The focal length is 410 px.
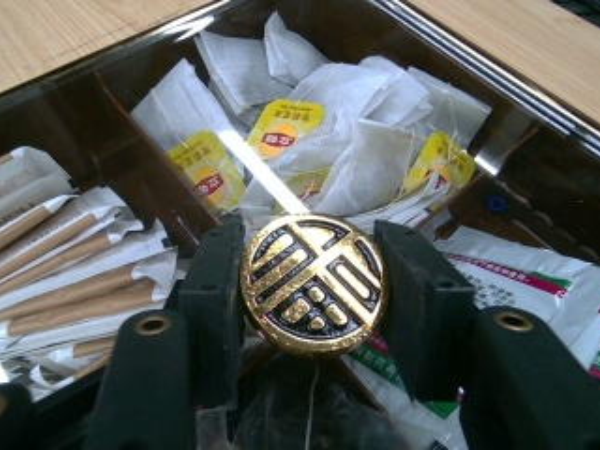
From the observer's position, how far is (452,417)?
110 mm

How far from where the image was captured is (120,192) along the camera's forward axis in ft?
0.60

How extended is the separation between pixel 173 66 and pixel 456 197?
0.13m

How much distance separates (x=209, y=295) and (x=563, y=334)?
10.9 centimetres

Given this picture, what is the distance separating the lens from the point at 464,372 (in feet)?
0.24

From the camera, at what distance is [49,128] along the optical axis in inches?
6.04

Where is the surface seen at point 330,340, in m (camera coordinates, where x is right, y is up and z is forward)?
(0.006, -0.022, 0.079)

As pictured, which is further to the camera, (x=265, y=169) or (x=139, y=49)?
(x=139, y=49)

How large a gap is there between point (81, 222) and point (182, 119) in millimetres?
56

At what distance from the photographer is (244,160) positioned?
16.0 centimetres

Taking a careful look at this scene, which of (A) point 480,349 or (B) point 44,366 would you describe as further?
(B) point 44,366

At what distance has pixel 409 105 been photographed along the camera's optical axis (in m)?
0.17

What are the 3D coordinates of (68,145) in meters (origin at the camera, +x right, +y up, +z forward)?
(-0.097, 0.033, 0.164)

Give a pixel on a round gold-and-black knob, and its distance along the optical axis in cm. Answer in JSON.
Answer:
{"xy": [314, 282], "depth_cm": 8.4}

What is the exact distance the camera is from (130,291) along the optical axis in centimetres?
12.4

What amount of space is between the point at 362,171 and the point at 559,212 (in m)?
0.09

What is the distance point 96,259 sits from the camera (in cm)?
13.4

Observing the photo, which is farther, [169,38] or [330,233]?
[169,38]
